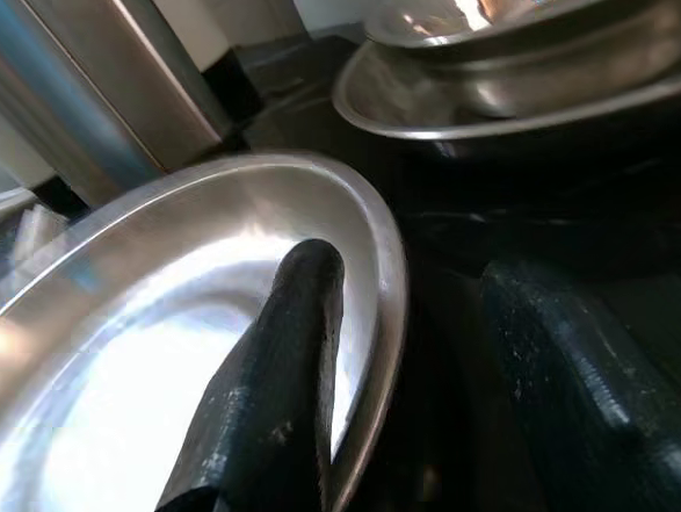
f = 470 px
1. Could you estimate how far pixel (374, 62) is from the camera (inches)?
8.0
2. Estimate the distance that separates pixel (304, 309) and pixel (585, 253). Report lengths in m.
0.090
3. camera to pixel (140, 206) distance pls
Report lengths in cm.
20.7
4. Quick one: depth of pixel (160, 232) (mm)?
210
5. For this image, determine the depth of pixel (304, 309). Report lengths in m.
0.074
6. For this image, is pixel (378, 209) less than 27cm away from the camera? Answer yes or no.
Yes.
